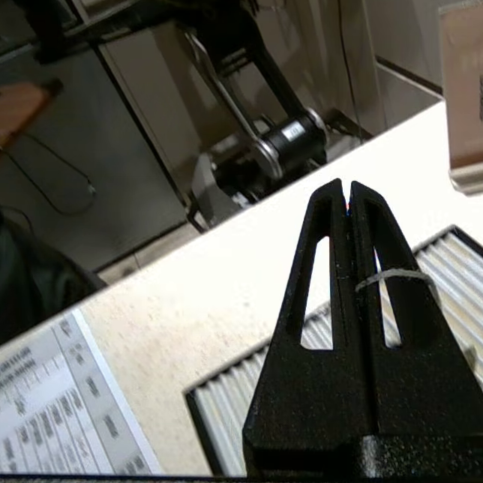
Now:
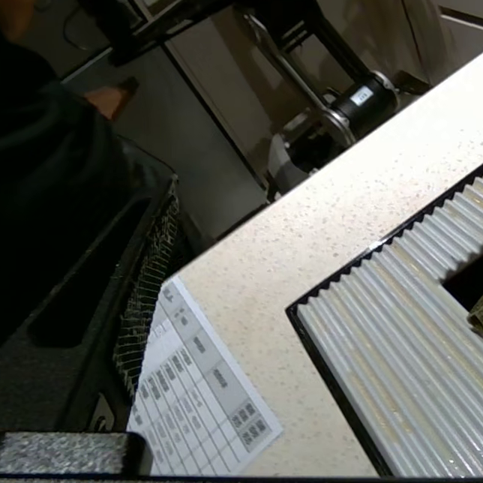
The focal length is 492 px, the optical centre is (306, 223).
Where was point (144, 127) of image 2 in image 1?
[64, 128]
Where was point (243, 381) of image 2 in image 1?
[135, 431]
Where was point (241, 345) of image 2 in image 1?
[138, 392]
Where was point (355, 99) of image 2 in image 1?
[286, 133]
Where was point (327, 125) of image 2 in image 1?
[255, 153]
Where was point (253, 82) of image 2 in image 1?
[187, 99]
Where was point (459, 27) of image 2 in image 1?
[391, 77]
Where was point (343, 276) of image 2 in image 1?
[244, 363]
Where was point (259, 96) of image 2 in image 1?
[192, 113]
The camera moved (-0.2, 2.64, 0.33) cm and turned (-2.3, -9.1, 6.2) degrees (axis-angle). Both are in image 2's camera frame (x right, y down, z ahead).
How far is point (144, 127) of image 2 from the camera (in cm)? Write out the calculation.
Match in image 1: (64, 128)
Lens distortion: small
With the camera's turn undone = (64, 128) rotated by (2.3, 9.1, -6.2) degrees = (144, 135)
Disparity in y = 135 - 127 = 8 px, too small to triangulate
Depth ≈ 160.5 cm
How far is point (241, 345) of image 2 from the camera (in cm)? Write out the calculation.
Match in image 1: (138, 392)
Lens distortion: small
With the camera's turn undone = (138, 392) rotated by (2.3, 9.1, -6.2) degrees = (240, 377)
Disparity in y = 377 - 345 = 32 px
Pixels from centre = 377 - 223 = 154 px
Depth = (focal length * move down - pixels from centre * move ahead) / disparity = (492 * 2.64 - 154 * 0.33) / 32 = (1298.88 - 50.82) / 32 = 1248.06 / 32 = 39.0 cm
